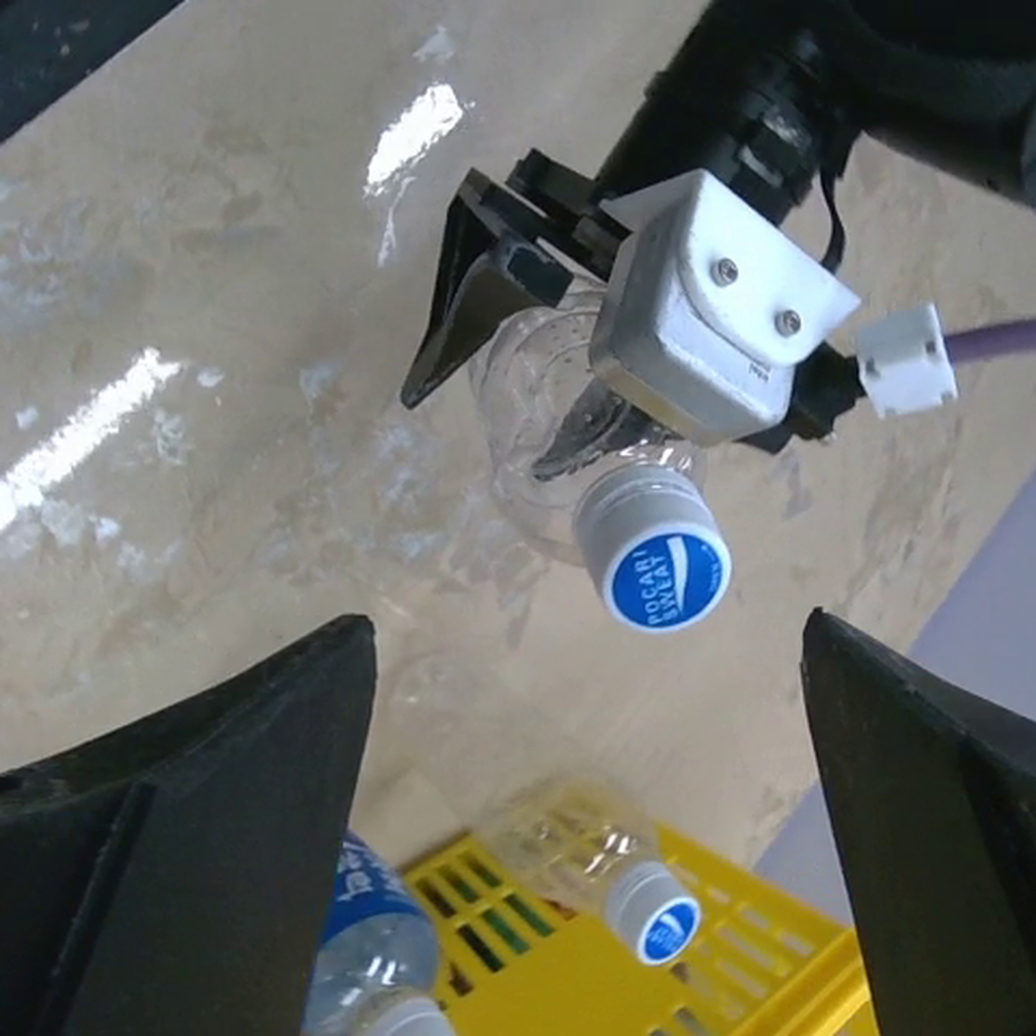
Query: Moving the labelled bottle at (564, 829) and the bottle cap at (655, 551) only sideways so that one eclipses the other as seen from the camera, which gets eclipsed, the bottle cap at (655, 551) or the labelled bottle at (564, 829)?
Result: the labelled bottle
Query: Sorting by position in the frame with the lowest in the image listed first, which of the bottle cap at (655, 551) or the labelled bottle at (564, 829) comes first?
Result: the labelled bottle
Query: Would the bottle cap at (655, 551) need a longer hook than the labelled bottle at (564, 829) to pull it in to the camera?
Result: no
